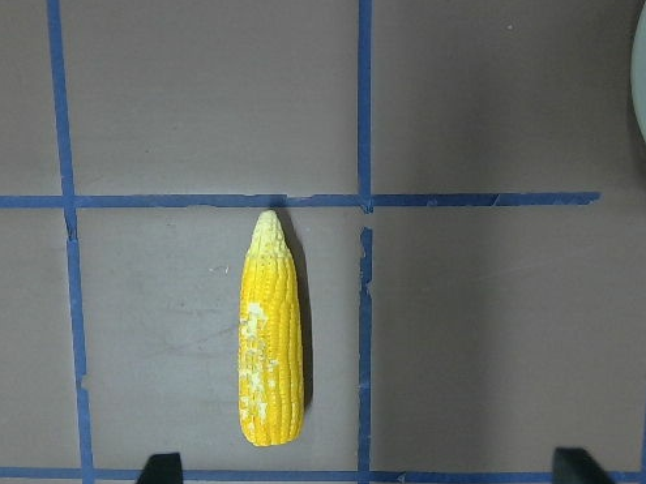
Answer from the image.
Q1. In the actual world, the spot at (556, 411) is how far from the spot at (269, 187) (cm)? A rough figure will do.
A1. 30 cm.

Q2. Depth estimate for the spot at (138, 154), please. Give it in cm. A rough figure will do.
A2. 48 cm.

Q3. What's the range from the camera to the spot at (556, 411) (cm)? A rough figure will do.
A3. 51 cm.

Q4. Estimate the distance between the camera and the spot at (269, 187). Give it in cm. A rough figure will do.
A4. 48 cm.

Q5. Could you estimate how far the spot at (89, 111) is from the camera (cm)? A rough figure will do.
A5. 47 cm.

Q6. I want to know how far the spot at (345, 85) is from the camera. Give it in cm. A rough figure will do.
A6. 47 cm.

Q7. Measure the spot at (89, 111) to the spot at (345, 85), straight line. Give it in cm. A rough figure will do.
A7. 20 cm.

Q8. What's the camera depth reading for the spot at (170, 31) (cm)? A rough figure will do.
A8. 46 cm.

